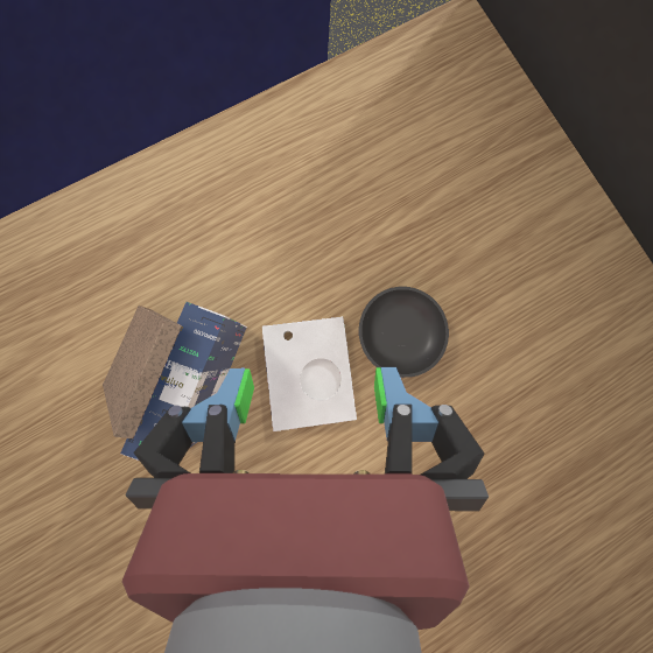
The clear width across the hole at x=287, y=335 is 0.9 centimetres.
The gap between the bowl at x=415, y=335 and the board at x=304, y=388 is 1.4 centimetres.
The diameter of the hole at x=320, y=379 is 3.9 centimetres.
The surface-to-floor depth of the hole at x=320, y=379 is 0.5 centimetres.
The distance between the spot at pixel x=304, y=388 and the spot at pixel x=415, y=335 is 12.0 centimetres.
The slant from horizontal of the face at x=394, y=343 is 0 deg.
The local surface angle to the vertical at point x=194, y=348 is 90 deg.
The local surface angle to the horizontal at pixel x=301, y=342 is 0 deg.
